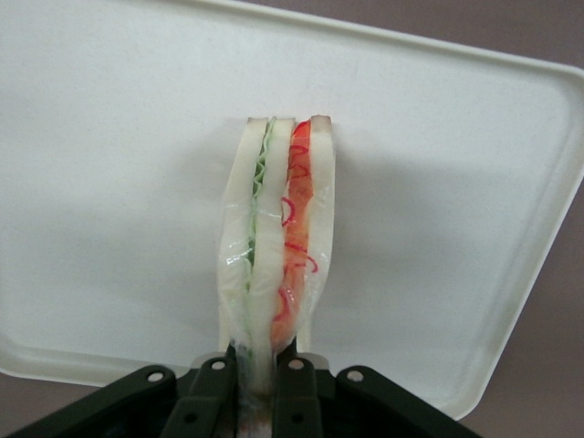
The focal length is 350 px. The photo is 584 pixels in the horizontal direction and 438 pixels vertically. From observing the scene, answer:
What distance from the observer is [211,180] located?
8.73 inches

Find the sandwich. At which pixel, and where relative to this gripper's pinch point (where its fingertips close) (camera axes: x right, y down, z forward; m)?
(276, 236), offset (0.004, -0.047, -0.006)

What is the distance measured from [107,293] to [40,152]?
101 mm

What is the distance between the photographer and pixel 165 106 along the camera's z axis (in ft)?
0.677

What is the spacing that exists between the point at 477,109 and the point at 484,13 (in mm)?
50

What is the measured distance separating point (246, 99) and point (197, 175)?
0.182 feet

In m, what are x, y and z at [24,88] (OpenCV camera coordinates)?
(-0.155, -0.077, 0.202)

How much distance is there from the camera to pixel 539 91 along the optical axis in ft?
0.673

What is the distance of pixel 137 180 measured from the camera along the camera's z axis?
0.726 feet

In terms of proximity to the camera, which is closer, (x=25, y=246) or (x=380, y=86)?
(x=380, y=86)

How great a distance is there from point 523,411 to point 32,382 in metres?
0.396

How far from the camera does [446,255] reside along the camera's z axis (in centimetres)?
24.1

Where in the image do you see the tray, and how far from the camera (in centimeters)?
[119, 164], 21.8 centimeters

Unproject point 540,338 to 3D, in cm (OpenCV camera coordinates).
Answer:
(18.6, 8.6, 26.6)

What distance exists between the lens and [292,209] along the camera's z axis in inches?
6.46

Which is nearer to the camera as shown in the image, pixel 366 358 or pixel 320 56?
pixel 320 56

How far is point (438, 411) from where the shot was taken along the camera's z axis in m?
0.094

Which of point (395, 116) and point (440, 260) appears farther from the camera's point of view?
point (440, 260)

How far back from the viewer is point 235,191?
172 mm
